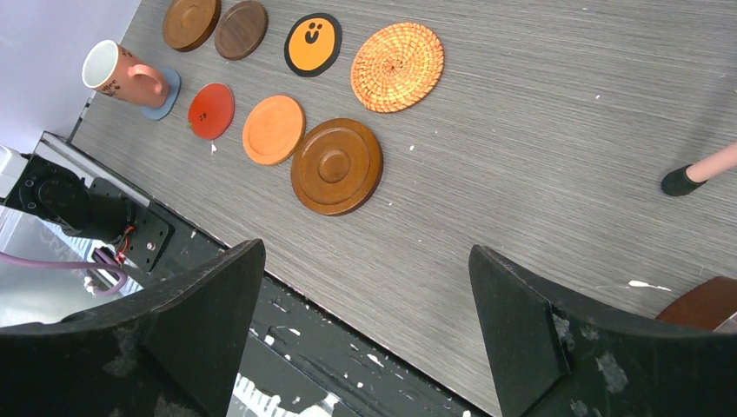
> What does the pink cup measure across in millimeters?
62 millimetres
> Tell me the distance between the camera and the blue-grey coaster @ 152,113. Give it in millimeters.
About 564 millimetres.
> Range to the brown coaster @ 339,158 in millimeters?
Estimated at 413 millimetres.
